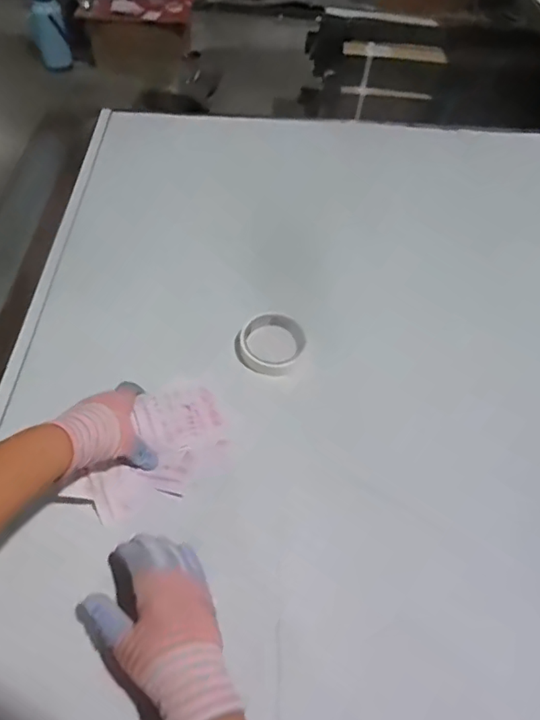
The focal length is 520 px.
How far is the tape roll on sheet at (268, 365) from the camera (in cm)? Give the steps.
Edges: (234, 343), (306, 343)
Physical span: about 9.4 cm
Apparent span = 306 - 234 = 72 px
Depth = focal length * physical span / apparent span = 520 * 9.4 / 72 = 67.9 cm
